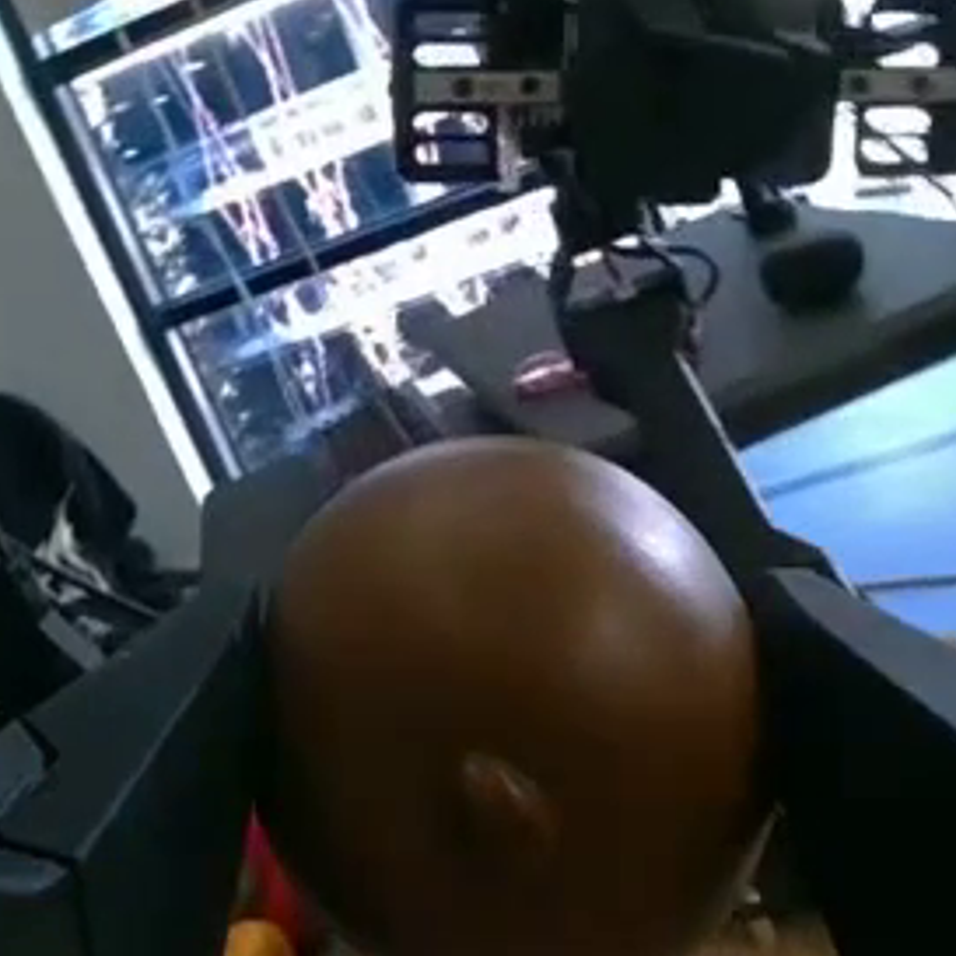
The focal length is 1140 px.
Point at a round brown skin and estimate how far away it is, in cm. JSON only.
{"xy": [516, 817], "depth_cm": 8.6}
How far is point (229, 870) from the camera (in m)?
0.089
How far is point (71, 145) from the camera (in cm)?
352.0
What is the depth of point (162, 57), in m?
3.450
